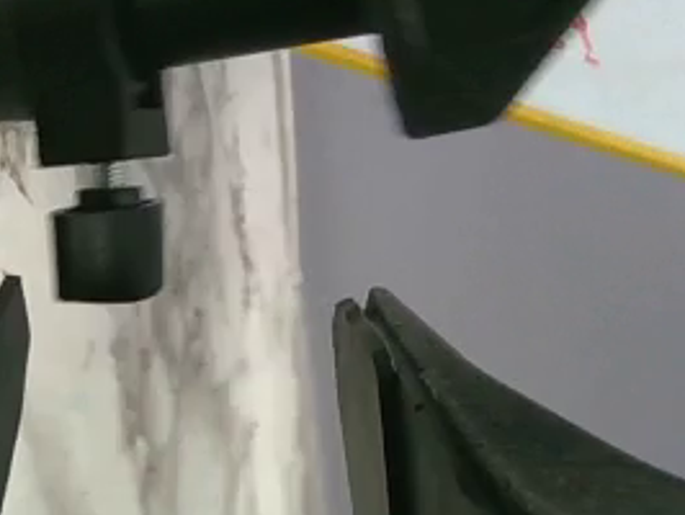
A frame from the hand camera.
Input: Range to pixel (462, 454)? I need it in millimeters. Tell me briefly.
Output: About 88 millimetres.
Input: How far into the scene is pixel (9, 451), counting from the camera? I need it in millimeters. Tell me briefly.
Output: Estimated at 137 millimetres.
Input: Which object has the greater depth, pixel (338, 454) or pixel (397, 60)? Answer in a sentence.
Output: Pixel (338, 454) lies farther out.
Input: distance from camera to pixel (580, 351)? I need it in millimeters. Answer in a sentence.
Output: I'd estimate 624 millimetres.
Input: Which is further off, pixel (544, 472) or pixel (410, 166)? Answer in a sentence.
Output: It's pixel (410, 166).
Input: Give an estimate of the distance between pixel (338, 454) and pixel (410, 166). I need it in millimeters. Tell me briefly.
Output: roughly 197 millimetres
